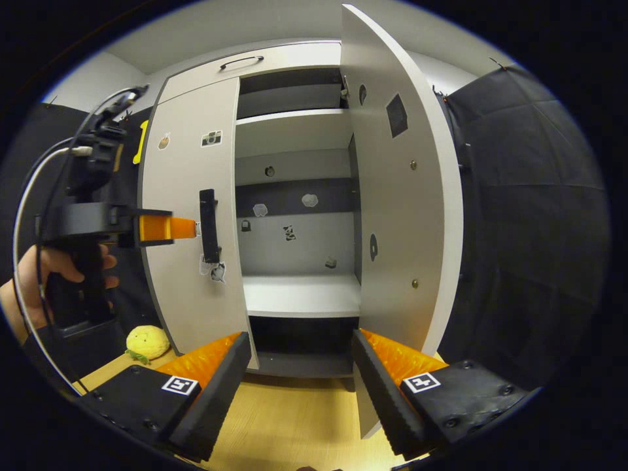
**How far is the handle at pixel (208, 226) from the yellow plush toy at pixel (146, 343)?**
Roughly 58.8 cm in a straight line.

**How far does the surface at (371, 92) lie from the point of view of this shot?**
I'd say 18.4 cm.

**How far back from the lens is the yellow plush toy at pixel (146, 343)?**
Depth: 44.2 cm.

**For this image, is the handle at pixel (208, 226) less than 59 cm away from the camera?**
Yep

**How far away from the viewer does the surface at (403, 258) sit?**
Looks like 16.8 cm.

